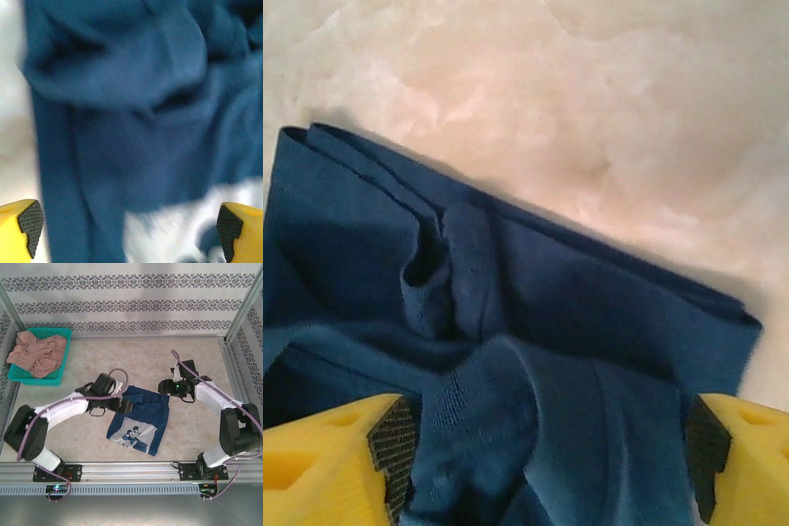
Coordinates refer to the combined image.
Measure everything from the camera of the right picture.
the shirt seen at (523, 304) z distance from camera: 6.9 inches
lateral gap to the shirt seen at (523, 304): 0.4 inches to the left
